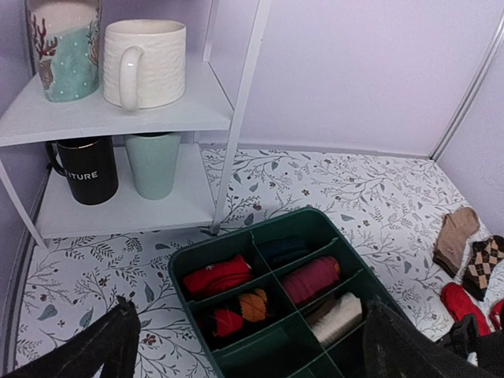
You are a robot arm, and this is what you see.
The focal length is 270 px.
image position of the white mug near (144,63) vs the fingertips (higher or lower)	Higher.
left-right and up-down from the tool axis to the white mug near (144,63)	Left by 10.6 centimetres, up by 9.6 centimetres.
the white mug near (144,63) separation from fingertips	24.7 centimetres.
